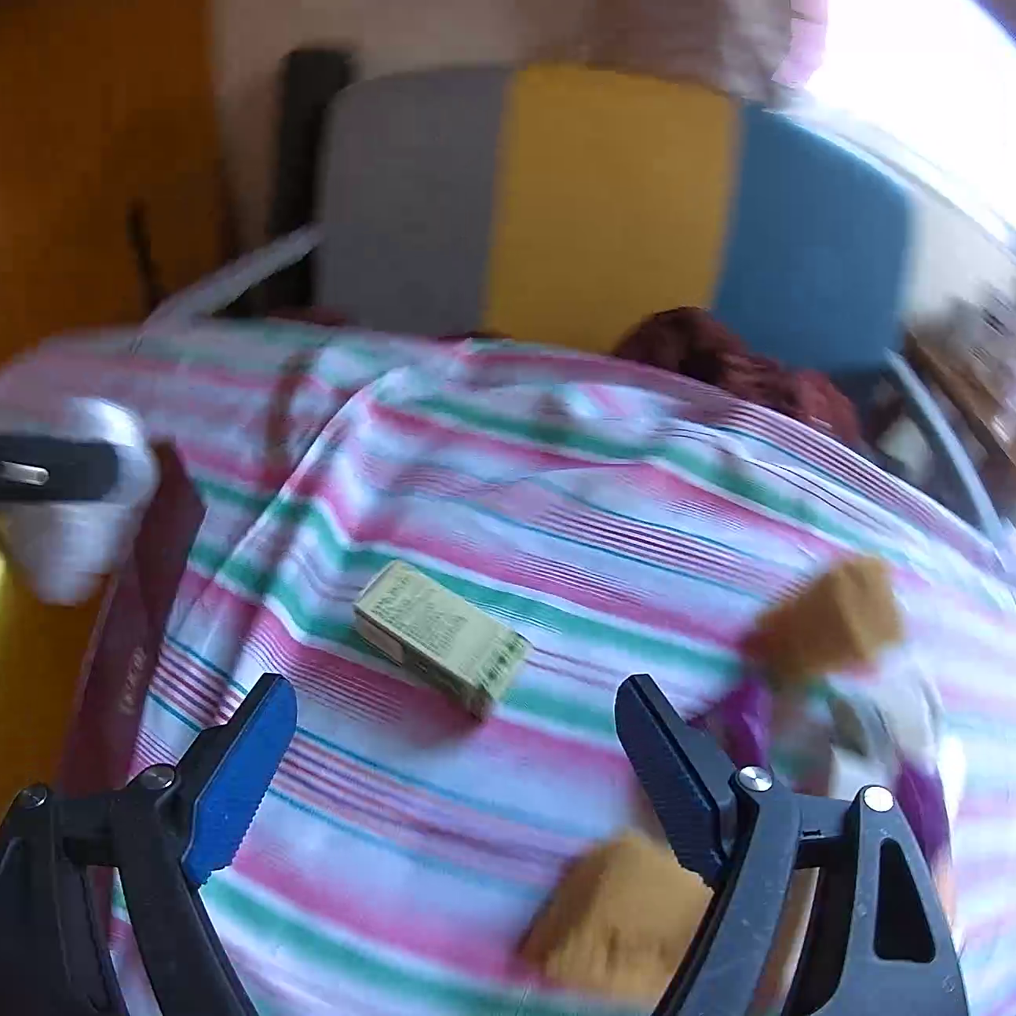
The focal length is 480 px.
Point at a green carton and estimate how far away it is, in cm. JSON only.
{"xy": [442, 636], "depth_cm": 19.6}
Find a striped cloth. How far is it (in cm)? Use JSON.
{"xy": [544, 506], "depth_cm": 28.3}
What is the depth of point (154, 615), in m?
0.21
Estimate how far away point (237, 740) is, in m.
0.08
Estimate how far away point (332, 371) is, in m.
0.37
